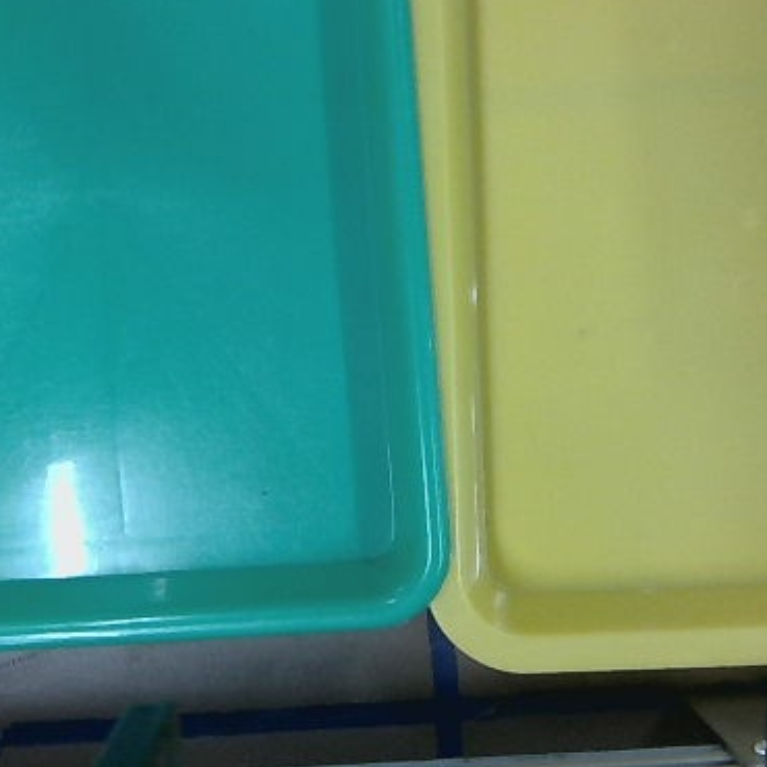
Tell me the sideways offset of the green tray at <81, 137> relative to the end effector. It comes to 13.3 cm to the left.
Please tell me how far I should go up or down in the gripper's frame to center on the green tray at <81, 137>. 12.3 cm up relative to the gripper axis.
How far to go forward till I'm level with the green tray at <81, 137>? That'd be 22.3 cm.
